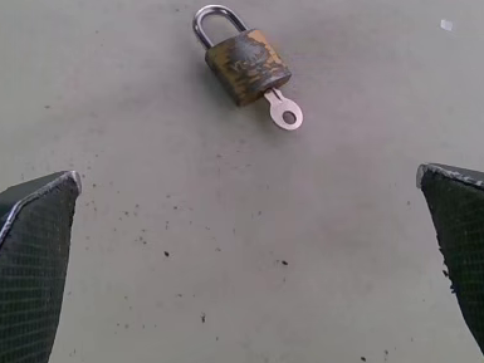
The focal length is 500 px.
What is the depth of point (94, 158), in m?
0.176
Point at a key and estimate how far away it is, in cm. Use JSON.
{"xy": [284, 112], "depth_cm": 18.7}
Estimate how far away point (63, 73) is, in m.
0.189
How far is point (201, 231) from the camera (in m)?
0.169
